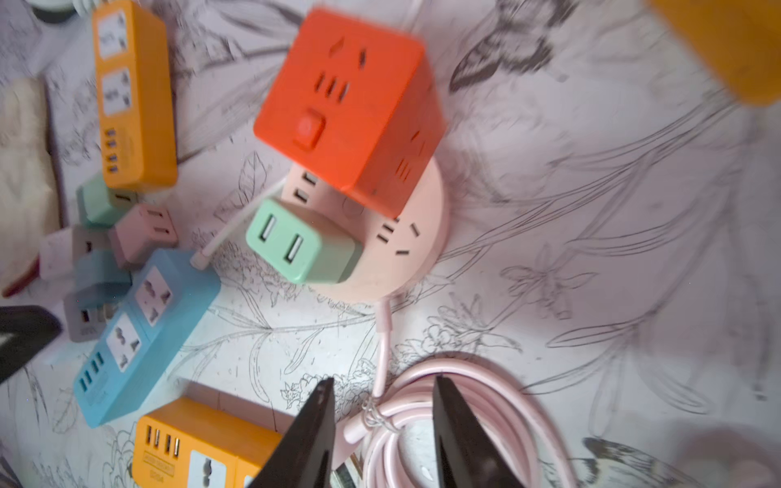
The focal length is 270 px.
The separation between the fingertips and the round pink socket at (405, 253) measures 7.3 centimetres.
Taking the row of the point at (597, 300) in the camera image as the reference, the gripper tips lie below it.
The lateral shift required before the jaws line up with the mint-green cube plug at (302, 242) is 3.9 centimetres to the left.
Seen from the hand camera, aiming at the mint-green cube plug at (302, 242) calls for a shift up.
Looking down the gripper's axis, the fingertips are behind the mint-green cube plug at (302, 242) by 5.0 centimetres.
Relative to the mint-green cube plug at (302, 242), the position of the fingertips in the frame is lower.
